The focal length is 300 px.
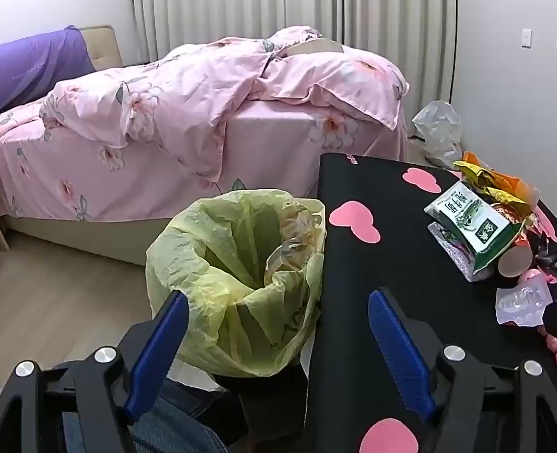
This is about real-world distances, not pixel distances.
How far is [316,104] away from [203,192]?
35.8 centimetres

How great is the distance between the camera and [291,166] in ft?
2.17

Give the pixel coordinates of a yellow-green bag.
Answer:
(241,280)

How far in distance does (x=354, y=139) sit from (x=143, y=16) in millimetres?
2667

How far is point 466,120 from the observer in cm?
167.9

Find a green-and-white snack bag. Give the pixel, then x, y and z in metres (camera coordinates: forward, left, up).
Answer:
[471,221], at (0.319, -0.239, 0.005)

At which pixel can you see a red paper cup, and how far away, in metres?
(515, 260), 0.280 metres

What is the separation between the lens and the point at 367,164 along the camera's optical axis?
1.763 feet

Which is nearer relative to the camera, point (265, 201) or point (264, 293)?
point (264, 293)

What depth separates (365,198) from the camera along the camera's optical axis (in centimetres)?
43.4

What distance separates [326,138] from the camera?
0.61 meters

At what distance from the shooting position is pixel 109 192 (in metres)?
0.82

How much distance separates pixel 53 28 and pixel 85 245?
5.671ft

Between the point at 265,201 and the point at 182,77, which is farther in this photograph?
the point at 182,77

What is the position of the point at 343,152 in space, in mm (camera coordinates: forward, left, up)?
(620, -139, 158)

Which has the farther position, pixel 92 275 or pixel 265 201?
pixel 92 275

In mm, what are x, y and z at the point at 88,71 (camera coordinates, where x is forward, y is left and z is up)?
(1638, 1369, 1106)

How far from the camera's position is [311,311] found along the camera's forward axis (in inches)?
12.37

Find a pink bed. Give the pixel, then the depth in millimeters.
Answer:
[192,128], 586 millimeters

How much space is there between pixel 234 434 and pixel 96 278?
2.867ft

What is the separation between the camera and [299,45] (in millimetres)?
699

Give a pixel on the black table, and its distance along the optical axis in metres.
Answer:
(378, 250), 0.340 metres
